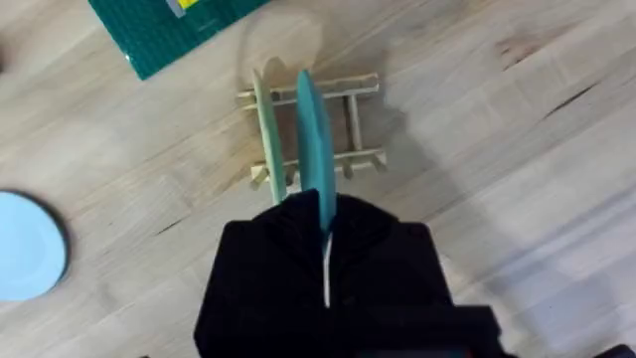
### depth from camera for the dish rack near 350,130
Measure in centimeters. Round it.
34 cm, roughly.

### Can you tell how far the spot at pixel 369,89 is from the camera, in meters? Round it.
The camera is 0.32 m from the spot at pixel 369,89.

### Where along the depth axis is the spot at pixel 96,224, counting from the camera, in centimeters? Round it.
The depth is 36 cm.

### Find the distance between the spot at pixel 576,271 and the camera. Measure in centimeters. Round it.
Looks like 38 cm.

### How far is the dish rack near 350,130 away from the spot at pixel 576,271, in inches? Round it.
Around 11 in.

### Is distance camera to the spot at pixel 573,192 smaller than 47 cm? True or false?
true

